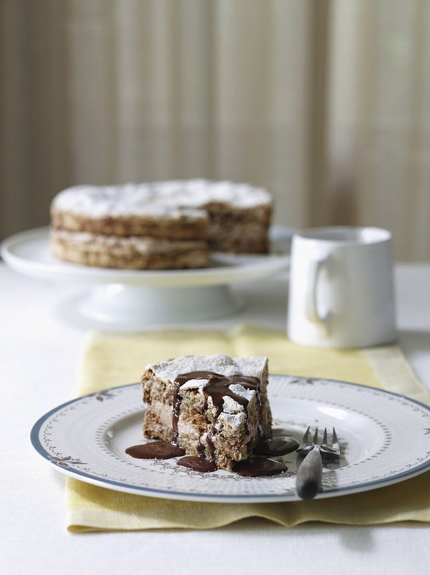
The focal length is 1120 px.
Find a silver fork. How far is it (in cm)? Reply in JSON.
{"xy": [313, 462], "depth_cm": 66.9}
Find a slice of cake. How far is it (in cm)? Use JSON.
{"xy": [208, 404], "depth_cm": 72.4}
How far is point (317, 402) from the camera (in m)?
0.807
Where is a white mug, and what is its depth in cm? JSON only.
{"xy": [341, 287], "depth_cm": 98.9}
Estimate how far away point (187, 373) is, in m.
0.746
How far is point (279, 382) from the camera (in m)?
0.849
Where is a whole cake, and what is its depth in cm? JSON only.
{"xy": [158, 222], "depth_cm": 116.4}
